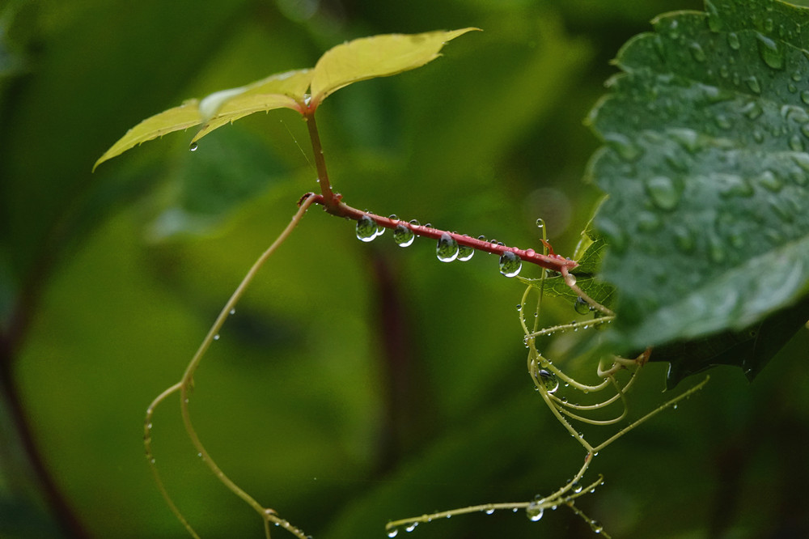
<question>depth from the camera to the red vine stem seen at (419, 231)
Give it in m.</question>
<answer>0.142</answer>
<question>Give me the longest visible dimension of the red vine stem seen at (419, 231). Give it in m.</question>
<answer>0.035</answer>
